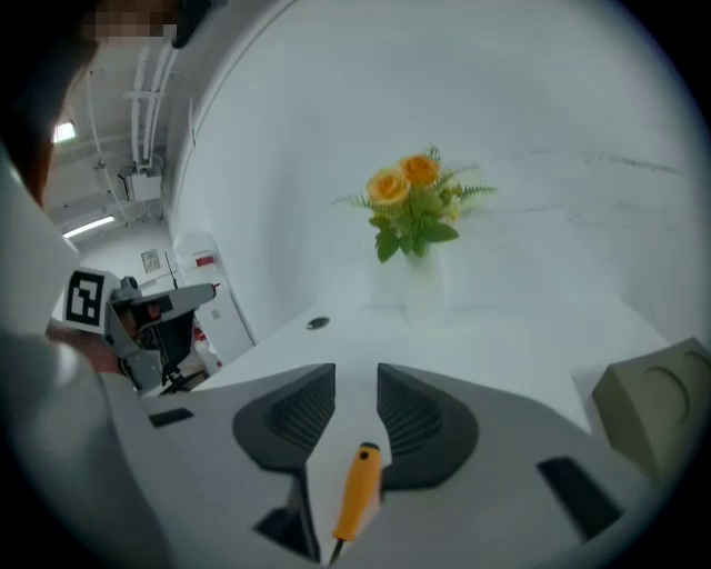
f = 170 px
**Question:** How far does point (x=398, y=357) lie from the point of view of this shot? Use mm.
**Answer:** about 271 millimeters

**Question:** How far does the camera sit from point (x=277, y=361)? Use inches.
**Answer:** about 13 inches

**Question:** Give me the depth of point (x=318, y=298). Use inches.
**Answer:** about 21 inches

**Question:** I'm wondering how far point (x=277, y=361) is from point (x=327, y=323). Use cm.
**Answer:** about 15 centimeters

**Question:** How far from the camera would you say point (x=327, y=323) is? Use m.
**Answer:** about 0.43 meters

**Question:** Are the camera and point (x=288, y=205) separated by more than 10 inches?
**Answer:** yes

